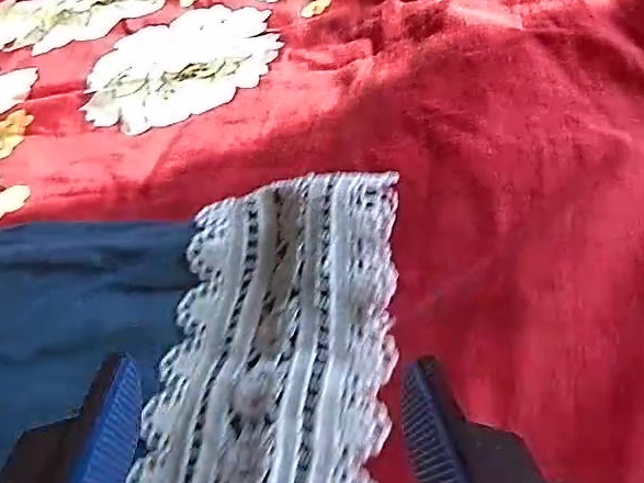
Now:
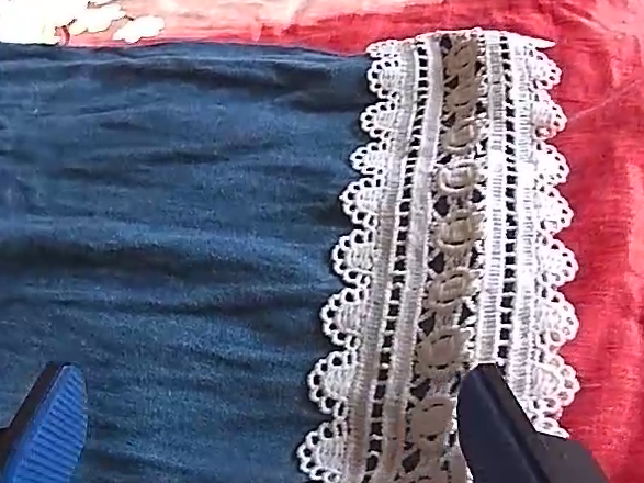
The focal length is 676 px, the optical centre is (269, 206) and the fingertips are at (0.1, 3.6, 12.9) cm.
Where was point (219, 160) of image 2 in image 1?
[36, 368]
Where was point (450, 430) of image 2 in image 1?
out of view
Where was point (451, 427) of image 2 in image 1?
out of view
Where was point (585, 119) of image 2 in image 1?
[441, 301]
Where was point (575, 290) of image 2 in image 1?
out of view
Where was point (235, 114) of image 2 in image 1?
[55, 312]
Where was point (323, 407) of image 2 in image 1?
out of view
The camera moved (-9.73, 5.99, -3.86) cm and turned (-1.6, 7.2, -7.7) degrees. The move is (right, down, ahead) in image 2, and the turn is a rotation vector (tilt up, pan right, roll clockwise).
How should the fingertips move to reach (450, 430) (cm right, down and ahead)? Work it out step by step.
Same point in image 1: out of view, so can't triangulate
Estimated depth ≈ 14.4 cm
Right of the camera ≈ 4.1 cm
Down from the camera ≈ 5.1 cm
Offset = (right, down, depth) − fingertips = (4.1, 5.1, 14.4) − (0.1, 3.6, 12.9) = (4.0, 1.5, 1.5) cm
Between the fingers? maybe
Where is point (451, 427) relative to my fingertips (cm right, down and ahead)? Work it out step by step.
Same point in image 1: out of view, so can't triangulate
Estimated depth ≈ 14.5 cm
Right of the camera ≈ 4.2 cm
Down from the camera ≈ 5.1 cm
Offset = (right, down, depth) − fingertips = (4.2, 5.1, 14.5) − (0.1, 3.6, 12.9) = (4.1, 1.5, 1.6) cm
Between the fingers? maybe
